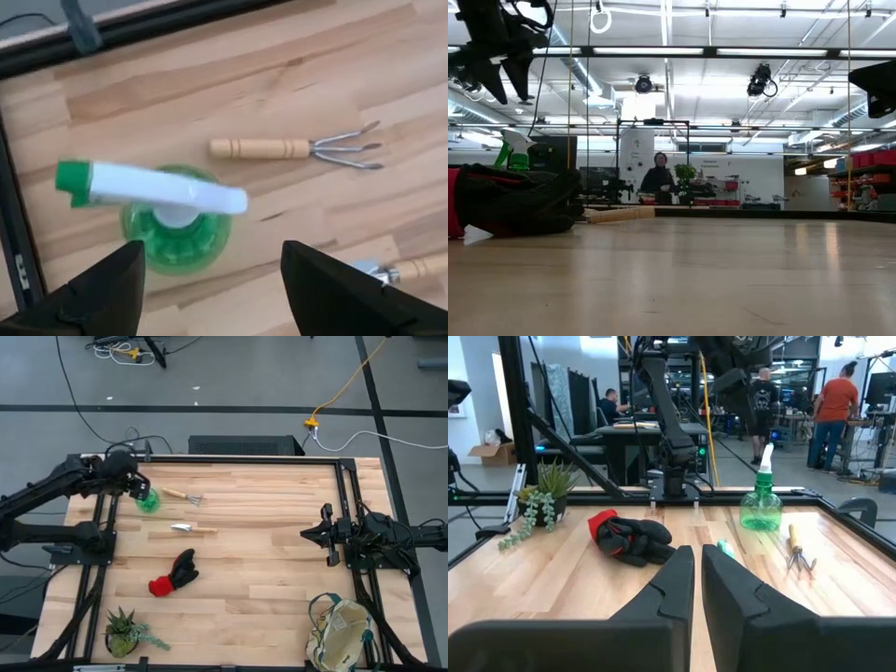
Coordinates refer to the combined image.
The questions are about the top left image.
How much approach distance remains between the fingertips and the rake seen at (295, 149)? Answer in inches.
around 8.7 in
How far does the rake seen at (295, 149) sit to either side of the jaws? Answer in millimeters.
91 mm right
